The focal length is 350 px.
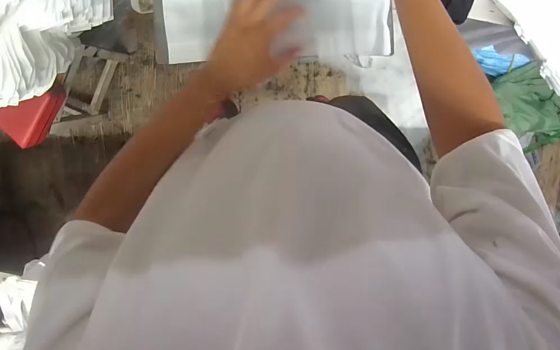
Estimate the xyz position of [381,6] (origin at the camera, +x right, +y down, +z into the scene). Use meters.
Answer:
(0.160, -0.255, 0.471)

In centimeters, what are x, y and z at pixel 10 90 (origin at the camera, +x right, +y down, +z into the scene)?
(-43.9, -14.0, 43.2)

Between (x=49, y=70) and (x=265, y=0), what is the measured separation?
437 mm

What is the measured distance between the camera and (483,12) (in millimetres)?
580

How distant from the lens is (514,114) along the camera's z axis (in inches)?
52.95

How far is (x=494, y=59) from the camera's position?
1.161 meters

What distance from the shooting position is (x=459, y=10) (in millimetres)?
572

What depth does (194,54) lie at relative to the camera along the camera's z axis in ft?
1.613

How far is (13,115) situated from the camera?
761 millimetres

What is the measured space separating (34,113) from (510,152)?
3.306 feet

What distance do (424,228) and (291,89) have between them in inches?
45.18

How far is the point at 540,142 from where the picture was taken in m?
1.379

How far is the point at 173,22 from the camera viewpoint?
470mm

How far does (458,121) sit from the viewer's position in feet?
1.031

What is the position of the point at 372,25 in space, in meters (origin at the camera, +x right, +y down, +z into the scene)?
(0.145, -0.225, 0.481)
